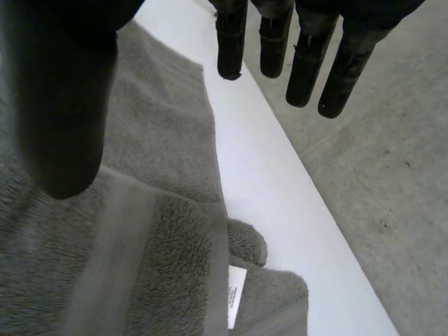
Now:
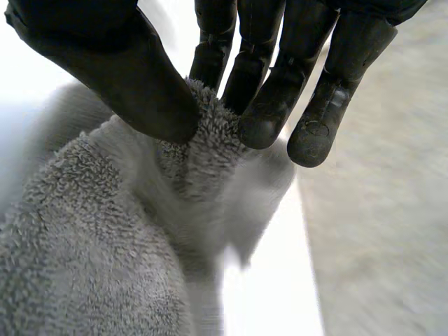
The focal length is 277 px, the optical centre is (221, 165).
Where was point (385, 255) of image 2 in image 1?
[358, 119]
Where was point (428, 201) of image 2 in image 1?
[379, 53]
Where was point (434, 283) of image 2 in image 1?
[405, 121]
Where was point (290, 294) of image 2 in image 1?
[272, 176]
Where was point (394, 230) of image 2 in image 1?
[358, 94]
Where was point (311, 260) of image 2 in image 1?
[298, 156]
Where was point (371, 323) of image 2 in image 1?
[365, 182]
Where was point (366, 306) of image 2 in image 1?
[356, 170]
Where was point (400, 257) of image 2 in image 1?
[370, 114]
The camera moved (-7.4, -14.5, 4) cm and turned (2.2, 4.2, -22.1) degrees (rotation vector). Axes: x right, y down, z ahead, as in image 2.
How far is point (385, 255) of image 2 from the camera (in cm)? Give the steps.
Match in image 1: (358, 119)
Lens distortion: small
Corrected for the turn = (358, 119) rotated by (-2.2, -4.2, 22.1) degrees = (339, 180)
Shift in y = 180 − 255 = -75 px
Pixels from centre = 180 − 165 = 15 px
Depth = (focal length × move down − pixels from centre × move ahead) / shift = (277 × (-14.5) − 15 × 4) / (-75) = (-4016.5 − 60) / (-75) = -4076.5 / (-75) = 54.4 cm
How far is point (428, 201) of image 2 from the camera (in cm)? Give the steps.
Match in image 1: (379, 53)
Lens distortion: small
Corrected for the turn = (379, 53) rotated by (-2.2, -4.2, 22.1) degrees = (379, 129)
Shift in y = 129 − 201 = -72 px
Pixels from centre = 129 − 165 = -36 px
Depth = (focal length × move down − pixels from centre × move ahead) / shift = (277 × (-14.5) − (-36) × 4) / (-72) = (-4016.5 − (-144)) / (-72) = -3872.5 / (-72) = 53.8 cm
